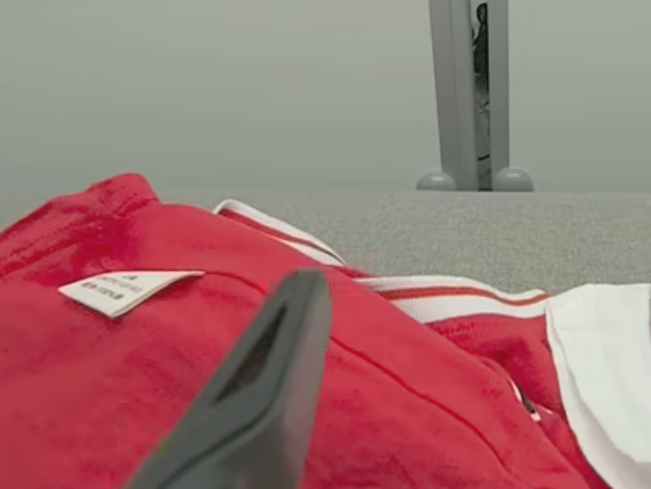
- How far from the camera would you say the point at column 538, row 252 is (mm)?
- 381 mm
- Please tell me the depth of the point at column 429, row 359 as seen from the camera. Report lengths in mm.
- 219 mm
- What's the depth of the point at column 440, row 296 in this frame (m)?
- 0.263 m
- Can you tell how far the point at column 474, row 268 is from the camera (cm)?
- 37.4 cm
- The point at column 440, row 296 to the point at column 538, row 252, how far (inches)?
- 5.3 in
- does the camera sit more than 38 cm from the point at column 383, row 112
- Yes
